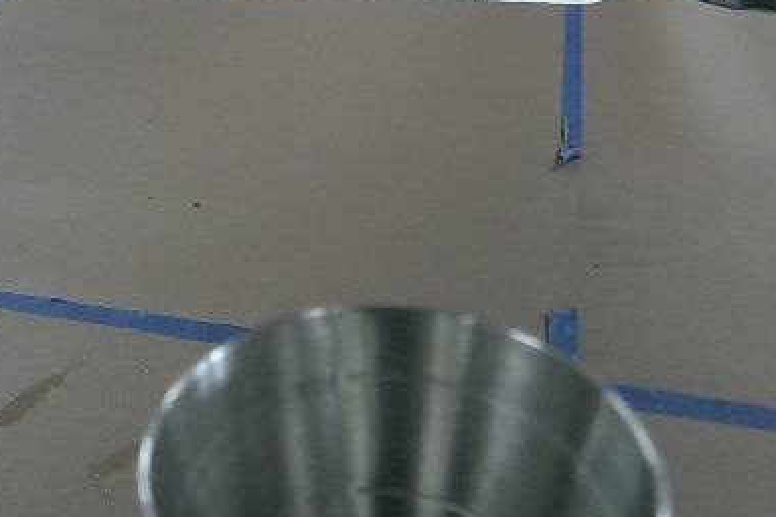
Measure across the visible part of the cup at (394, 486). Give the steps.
Physical size ≈ 6.3 cm
Edge pixels: (138, 486), (667, 486)
Size in the image = 667 - 138 = 529 px
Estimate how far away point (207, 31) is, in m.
0.597
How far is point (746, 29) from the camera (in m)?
0.559
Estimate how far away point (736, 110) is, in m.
0.454
